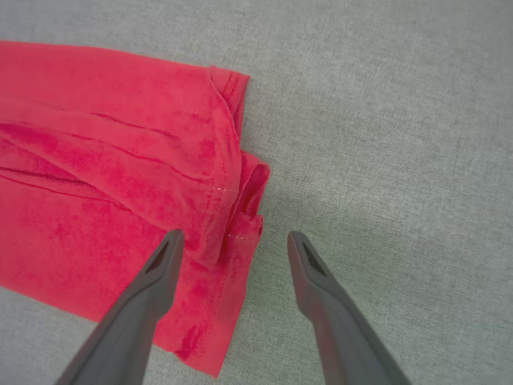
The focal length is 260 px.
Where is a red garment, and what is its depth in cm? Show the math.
Position in the image: (76, 156)
Endpoints: (46, 302), (89, 47)
Apparent size = √((89 − 46)² + (302 − 47)²) = 259 px
Real size ≈ 16.9 cm
Depth = focal length × real size ÷ apparent size = 260 × 16.9 ÷ 259 = 17.0 cm
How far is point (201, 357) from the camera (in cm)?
14.3
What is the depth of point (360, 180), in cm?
15.7
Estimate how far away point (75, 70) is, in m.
0.171
